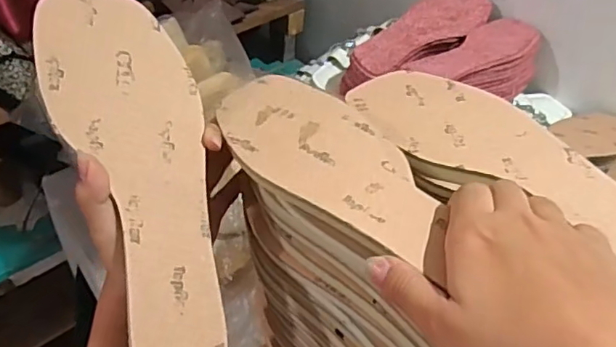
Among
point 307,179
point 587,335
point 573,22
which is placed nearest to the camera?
point 587,335

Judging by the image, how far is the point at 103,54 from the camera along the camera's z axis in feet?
1.06

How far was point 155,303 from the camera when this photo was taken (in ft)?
0.97

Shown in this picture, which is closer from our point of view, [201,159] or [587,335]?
[587,335]

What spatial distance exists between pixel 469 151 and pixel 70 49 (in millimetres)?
247

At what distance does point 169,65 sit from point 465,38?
23.95 inches

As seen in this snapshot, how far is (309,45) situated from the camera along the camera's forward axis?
4.245 feet

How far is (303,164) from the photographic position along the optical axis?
31.3 cm

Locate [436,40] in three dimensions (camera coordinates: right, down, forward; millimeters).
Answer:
(195, -202, 853)

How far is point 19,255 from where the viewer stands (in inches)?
36.63

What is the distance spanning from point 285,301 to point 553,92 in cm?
68.2

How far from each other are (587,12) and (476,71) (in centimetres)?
21.6

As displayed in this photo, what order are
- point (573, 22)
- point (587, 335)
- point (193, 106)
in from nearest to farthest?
point (587, 335) → point (193, 106) → point (573, 22)

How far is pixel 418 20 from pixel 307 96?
0.56 meters

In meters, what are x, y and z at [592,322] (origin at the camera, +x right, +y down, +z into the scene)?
(0.099, 0.052, 0.197)

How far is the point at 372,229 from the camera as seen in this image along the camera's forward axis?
27.6cm

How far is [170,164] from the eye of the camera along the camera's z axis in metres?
0.32

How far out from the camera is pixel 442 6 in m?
0.88

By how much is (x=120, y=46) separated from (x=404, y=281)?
21.6 centimetres

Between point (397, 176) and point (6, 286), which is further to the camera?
point (6, 286)

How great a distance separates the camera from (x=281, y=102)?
36.0cm

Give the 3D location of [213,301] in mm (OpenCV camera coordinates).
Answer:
(-53, 72, 308)

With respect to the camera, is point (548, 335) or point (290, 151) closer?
point (548, 335)
